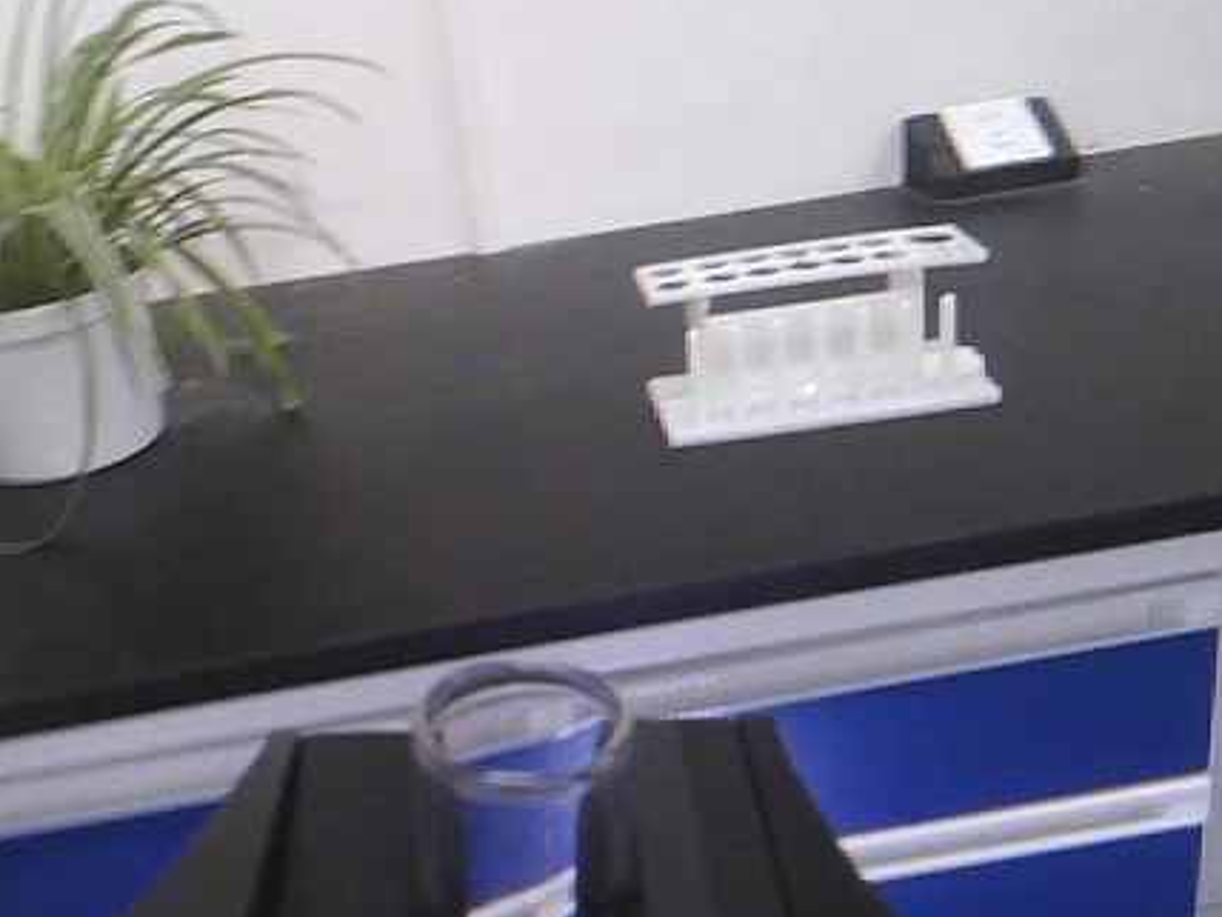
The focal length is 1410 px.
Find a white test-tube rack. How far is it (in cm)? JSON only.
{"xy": [852, 358], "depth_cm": 93.8}
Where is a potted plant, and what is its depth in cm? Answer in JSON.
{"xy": [4, 238], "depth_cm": 92.2}
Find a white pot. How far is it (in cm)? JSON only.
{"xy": [4, 372], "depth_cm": 94.2}
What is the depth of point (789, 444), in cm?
89.4
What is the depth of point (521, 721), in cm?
11.0
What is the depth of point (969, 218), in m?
1.30
